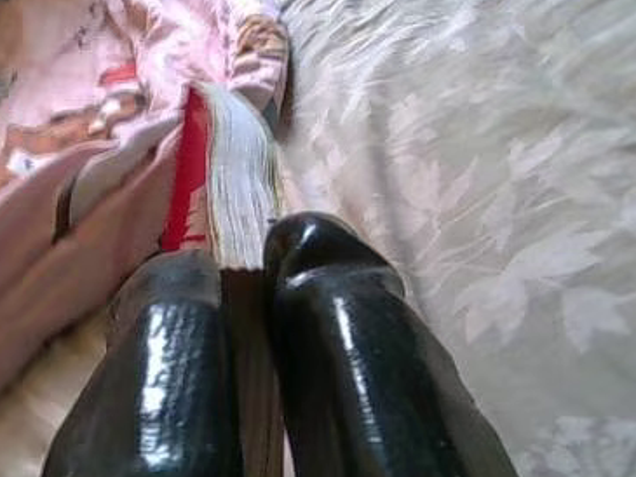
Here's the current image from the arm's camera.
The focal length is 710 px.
Report the depth value at the spot at 448,380.
A) 2.2 cm B) 3.2 cm C) 4.7 cm D) 6.8 cm

D

Is the spot at 150,230 in excess of 30 cm from the lens?
A) Yes B) No

A

depth check: the spot at 324,181 beyond the spot at 227,20?
A) Yes B) No

B

At what distance from the camera does the spot at 243,124 appear?
A) 10.8 cm B) 17.3 cm

B

